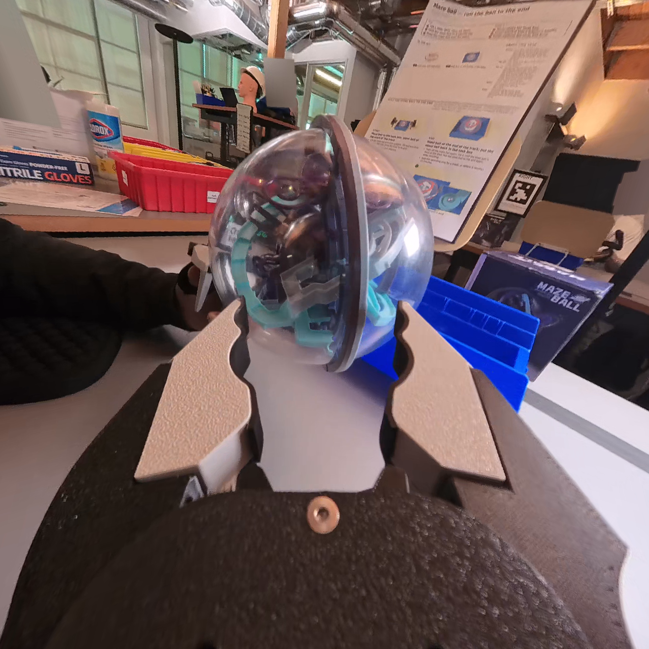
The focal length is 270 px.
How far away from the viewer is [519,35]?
484 mm

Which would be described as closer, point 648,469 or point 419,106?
point 648,469

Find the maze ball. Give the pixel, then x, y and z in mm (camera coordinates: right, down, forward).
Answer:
(316, 245), at (-4, -40, 139)

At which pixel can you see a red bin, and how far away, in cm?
(168, 186), 71.0 cm

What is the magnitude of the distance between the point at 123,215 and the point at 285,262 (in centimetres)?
69.7

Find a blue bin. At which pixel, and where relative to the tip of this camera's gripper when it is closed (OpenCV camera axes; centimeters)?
[474, 334], offset (26.4, 3.1, 32.8)

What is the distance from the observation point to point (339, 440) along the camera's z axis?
11.17 inches

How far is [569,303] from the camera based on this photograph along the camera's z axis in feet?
1.313

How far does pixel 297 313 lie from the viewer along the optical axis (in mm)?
144

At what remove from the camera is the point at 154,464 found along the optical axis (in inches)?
2.41

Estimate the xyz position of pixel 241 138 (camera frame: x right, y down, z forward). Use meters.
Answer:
(-0.704, -1.583, 2.320)

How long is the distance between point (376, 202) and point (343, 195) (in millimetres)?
23

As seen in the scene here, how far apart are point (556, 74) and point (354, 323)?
199.09 inches

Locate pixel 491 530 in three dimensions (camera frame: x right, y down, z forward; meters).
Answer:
(0.031, 0.039, 0.051)

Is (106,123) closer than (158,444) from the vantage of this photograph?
No

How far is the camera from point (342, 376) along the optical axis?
37.0 centimetres

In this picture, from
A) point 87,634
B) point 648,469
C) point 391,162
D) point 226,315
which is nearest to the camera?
point 87,634

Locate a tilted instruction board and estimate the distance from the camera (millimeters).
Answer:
(474, 105), 497 millimeters

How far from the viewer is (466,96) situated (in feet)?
1.663

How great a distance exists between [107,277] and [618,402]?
0.784m

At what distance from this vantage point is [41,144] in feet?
2.732
